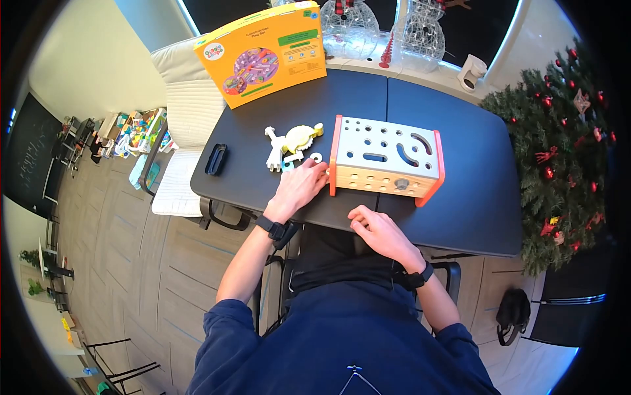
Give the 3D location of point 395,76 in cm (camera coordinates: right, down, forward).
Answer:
(57.4, -80.4, 113.8)

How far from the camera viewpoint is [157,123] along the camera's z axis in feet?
4.671

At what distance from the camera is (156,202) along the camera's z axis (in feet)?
3.057

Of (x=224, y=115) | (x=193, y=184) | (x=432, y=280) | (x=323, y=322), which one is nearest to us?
(x=432, y=280)

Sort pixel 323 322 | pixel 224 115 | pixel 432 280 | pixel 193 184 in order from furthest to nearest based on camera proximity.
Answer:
pixel 224 115
pixel 193 184
pixel 323 322
pixel 432 280

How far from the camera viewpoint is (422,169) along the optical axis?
371mm

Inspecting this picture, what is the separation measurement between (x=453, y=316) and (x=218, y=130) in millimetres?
888

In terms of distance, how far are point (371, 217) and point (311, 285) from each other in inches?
11.09

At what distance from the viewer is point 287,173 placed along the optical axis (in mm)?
463

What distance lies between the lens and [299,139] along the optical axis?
562 mm

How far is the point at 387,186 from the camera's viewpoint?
0.434m

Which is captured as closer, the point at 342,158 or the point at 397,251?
the point at 397,251

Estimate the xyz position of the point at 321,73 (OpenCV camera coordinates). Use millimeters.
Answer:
(35, -444, 660)

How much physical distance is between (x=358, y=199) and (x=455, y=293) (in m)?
0.390

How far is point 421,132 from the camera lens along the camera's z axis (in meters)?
0.399

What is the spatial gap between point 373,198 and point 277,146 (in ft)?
0.994

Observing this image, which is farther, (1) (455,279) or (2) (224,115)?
(2) (224,115)

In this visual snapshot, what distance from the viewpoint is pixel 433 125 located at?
580 mm

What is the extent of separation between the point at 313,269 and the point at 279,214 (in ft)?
0.857

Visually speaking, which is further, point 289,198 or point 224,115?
point 224,115

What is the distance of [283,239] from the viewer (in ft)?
1.425

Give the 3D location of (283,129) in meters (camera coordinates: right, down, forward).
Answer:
(-0.092, -0.201, 0.616)

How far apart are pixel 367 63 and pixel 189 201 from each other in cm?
142.5
